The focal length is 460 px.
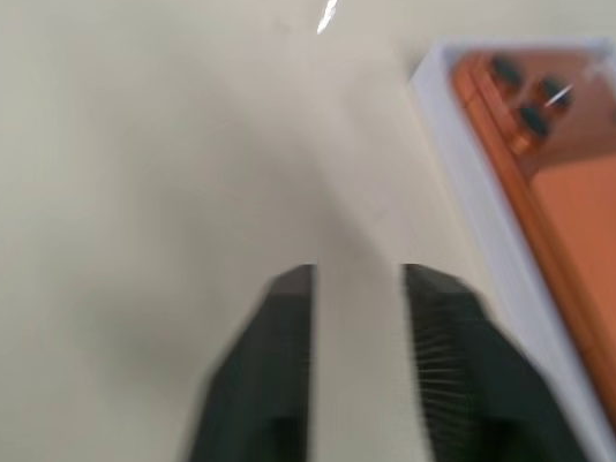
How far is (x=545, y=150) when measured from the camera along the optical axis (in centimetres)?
16.9

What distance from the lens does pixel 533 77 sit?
0.605ft

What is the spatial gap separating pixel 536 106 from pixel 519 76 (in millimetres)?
15

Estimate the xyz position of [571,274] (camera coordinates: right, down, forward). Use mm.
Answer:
(88, 15, 148)

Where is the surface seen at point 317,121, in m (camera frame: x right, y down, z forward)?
(0.004, -0.045, 0.187)

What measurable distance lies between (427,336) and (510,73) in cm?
14.0

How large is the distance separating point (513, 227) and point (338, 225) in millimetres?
63

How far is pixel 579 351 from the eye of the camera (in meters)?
0.15

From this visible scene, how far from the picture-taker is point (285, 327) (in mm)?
73

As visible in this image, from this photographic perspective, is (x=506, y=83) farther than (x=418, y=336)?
Yes

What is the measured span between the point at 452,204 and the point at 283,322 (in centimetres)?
13.3

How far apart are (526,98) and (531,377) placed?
5.68 inches

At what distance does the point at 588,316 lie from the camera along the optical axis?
0.472 feet

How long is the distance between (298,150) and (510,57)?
96 mm

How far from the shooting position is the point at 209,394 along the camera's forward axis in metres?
0.07

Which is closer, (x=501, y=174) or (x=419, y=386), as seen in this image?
(x=419, y=386)

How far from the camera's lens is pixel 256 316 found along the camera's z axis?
0.08 metres

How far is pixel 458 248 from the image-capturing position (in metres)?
0.18

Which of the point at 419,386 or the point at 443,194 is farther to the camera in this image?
the point at 443,194

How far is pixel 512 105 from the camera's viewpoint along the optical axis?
0.17m

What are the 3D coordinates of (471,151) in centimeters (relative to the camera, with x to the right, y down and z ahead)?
(6.3, -3.1, 17.5)
